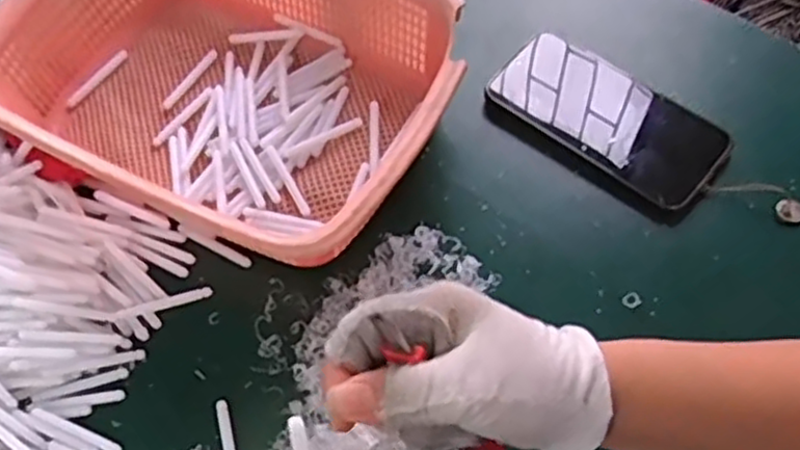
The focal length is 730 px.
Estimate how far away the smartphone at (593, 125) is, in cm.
51.2
